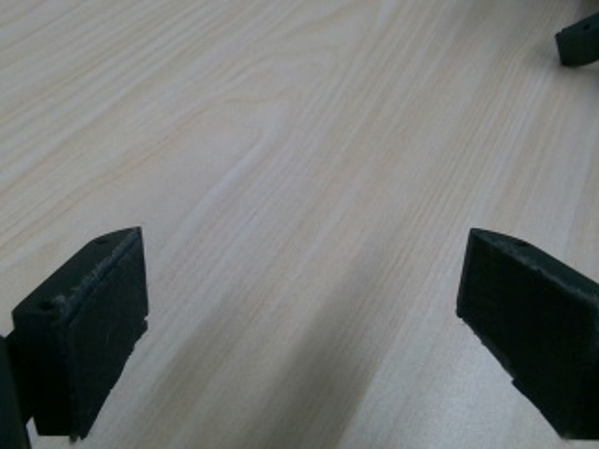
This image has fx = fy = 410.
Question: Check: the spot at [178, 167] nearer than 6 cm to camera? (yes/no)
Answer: no

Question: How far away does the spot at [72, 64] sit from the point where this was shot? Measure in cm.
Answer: about 17.5 cm

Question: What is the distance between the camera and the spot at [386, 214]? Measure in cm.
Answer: about 16.1 cm

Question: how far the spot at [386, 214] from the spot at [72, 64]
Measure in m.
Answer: about 0.153 m

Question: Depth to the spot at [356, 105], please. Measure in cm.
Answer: about 18.8 cm

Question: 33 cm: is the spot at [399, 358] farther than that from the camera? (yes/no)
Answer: no

